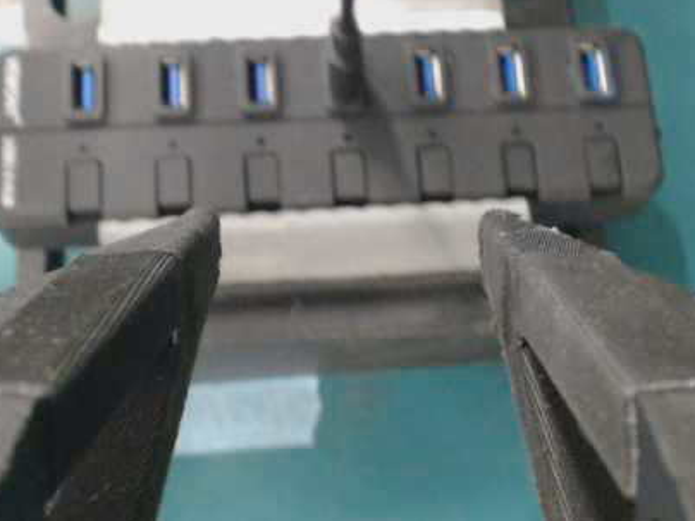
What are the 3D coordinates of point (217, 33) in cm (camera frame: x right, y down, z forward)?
(-3.2, -5.6, 27.6)

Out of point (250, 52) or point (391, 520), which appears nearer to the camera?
point (250, 52)

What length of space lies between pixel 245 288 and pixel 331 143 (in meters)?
0.041

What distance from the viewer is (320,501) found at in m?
0.300

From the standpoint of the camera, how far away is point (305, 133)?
26.8cm

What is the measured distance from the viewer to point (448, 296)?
0.873 ft

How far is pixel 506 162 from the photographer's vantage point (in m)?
0.269

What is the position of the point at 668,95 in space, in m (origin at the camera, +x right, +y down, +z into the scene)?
(0.097, -0.050, 0.336)

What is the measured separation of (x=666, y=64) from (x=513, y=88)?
8.8 centimetres

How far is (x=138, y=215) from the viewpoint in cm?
26.1

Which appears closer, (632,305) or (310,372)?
(632,305)

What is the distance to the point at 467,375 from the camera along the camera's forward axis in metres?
0.310

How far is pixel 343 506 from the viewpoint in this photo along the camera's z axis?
0.299 m

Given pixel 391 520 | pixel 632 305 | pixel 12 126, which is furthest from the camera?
pixel 391 520

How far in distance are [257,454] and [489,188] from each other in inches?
3.83

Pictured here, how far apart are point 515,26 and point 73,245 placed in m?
0.144

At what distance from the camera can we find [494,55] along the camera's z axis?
0.275 metres

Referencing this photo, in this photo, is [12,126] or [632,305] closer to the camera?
[632,305]

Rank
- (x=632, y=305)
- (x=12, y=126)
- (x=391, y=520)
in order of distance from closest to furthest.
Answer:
1. (x=632, y=305)
2. (x=12, y=126)
3. (x=391, y=520)

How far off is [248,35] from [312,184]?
0.141 feet

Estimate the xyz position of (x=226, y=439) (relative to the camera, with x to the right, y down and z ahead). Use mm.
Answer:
(-33, 48, 303)

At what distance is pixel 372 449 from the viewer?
0.997 feet

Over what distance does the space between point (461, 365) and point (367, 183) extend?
7.0cm
